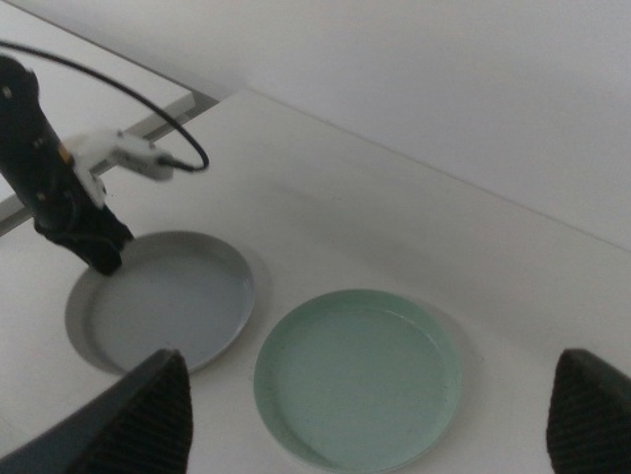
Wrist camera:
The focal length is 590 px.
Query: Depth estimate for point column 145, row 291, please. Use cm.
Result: around 64 centimetres
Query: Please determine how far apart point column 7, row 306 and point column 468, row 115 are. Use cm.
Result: around 54 centimetres
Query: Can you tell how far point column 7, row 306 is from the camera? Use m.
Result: around 0.64 metres
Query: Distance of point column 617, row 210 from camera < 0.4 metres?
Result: no
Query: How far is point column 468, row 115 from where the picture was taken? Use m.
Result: around 0.67 metres
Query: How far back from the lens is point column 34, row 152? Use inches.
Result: around 19 inches
